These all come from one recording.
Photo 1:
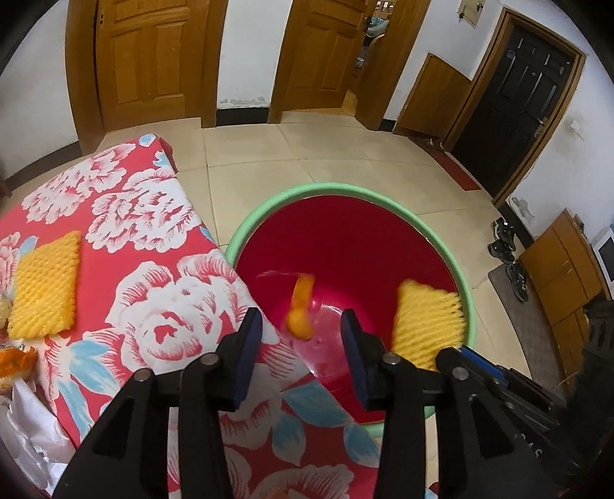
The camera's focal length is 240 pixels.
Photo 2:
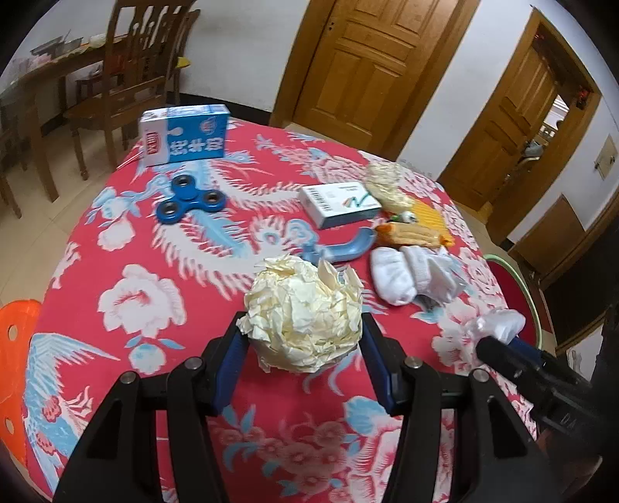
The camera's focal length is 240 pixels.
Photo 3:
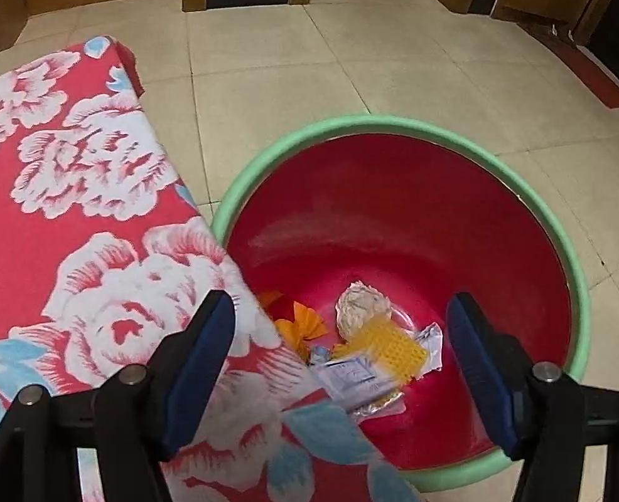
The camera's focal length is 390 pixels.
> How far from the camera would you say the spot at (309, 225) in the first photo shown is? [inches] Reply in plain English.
Seen from the camera, the spot at (309, 225) in the first photo shown lies at a depth of 10.8 in.
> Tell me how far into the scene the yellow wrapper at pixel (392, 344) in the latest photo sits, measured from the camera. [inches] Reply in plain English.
The yellow wrapper at pixel (392, 344) in the latest photo has a depth from the camera of 15.5 in.
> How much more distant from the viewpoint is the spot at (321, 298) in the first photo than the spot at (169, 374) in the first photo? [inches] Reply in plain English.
The depth of the spot at (321, 298) in the first photo exceeds that of the spot at (169, 374) in the first photo by 13.8 in.
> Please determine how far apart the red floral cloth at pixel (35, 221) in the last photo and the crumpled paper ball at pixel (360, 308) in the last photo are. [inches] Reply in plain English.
distance from the red floral cloth at pixel (35, 221) in the last photo to the crumpled paper ball at pixel (360, 308) in the last photo is roughly 13.3 in
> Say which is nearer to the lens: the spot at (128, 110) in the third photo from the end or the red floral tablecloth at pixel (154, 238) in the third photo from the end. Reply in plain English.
Of the spot at (128, 110) in the third photo from the end and the red floral tablecloth at pixel (154, 238) in the third photo from the end, the camera is closer to the red floral tablecloth at pixel (154, 238) in the third photo from the end.
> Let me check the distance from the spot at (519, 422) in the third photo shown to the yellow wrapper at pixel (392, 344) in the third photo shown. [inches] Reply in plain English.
A straight line from the spot at (519, 422) in the third photo shown to the yellow wrapper at pixel (392, 344) in the third photo shown would be 13.2 in long.
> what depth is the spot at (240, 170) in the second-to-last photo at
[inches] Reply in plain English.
The spot at (240, 170) in the second-to-last photo has a depth from the camera of 10.7 in.
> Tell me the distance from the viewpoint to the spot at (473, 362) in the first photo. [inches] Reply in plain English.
The camera depth at the spot at (473, 362) in the first photo is 4.5 in.
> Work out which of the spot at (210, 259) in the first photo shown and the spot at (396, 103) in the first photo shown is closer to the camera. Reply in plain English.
Of the spot at (210, 259) in the first photo shown and the spot at (396, 103) in the first photo shown, the camera is closer to the spot at (210, 259) in the first photo shown.
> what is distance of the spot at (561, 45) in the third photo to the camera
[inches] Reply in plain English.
The spot at (561, 45) in the third photo appears at a camera distance of 68.2 in.
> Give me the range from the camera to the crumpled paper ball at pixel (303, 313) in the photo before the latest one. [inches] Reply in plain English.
The crumpled paper ball at pixel (303, 313) in the photo before the latest one sits 3.6 in from the camera.
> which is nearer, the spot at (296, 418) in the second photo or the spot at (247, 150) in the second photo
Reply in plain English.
Between the spot at (296, 418) in the second photo and the spot at (247, 150) in the second photo, the lens is nearest to the spot at (296, 418) in the second photo.
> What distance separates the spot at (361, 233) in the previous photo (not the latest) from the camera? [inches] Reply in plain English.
Along the camera's viewing axis, the spot at (361, 233) in the previous photo (not the latest) is 9.1 in out.
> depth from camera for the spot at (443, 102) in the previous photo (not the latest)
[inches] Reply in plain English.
The distance between the lens and the spot at (443, 102) in the previous photo (not the latest) is 45.2 in.
